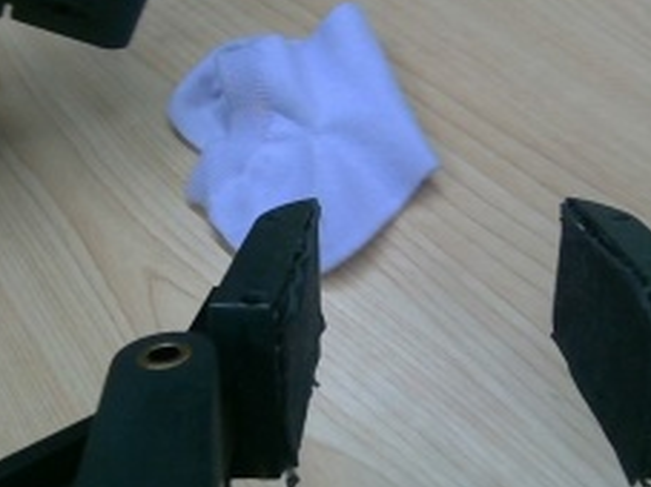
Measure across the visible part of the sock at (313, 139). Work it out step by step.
Actual size ≈ 8.5 cm
Endpoints: (189, 201), (402, 95)
Size in the image = √((402 - 189)² + (201 - 95)²) = 238 px
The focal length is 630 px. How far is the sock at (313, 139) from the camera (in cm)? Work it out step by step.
Distance = focal length · actual size / size in the image = 630 · 8.5 / 238 = 22.5 cm
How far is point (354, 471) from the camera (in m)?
0.16
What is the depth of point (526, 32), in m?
0.27
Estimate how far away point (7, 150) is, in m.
0.25
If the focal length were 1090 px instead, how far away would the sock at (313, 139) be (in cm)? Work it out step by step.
Distance = focal length · actual size / size in the image = 1090 · 8.5 / 238 = 38.9 cm
